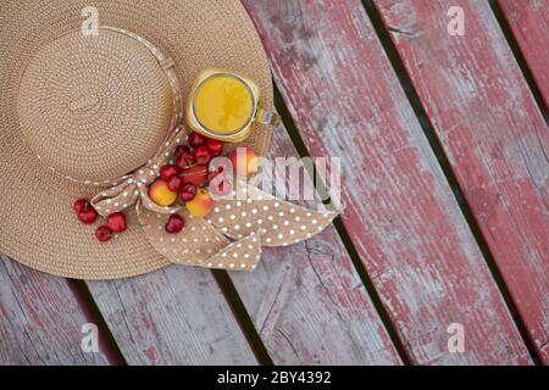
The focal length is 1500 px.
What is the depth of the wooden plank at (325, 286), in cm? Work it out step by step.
Edge pixels: (330, 224), (399, 365)
Physical size ≈ 19.3 cm
Size in the image = √((399 - 330)² + (365 - 224)²) = 157 px
Distance = focal length · physical size / size in the image = 1500 · 19.3 / 157 = 184.4 cm
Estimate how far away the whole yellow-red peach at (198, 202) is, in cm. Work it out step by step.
Edge pixels: (209, 192), (189, 214)
Physical size ≈ 3.4 cm
Size in the image = √((209 - 189)² + (214 - 192)²) = 30 px
Distance = focal length · physical size / size in the image = 1500 · 3.4 / 30 = 170.0 cm
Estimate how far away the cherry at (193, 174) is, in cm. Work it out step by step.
Edge pixels: (180, 175), (207, 175)
Physical size ≈ 3.2 cm
Size in the image = 207 - 180 = 27 px
Distance = focal length · physical size / size in the image = 1500 · 3.2 / 27 = 177.8 cm
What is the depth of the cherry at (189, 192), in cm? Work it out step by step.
Edge pixels: (188, 183), (188, 201)
Physical size ≈ 2.1 cm
Size in the image = 201 - 183 = 18 px
Distance = focal length · physical size / size in the image = 1500 · 2.1 / 18 = 175.0 cm
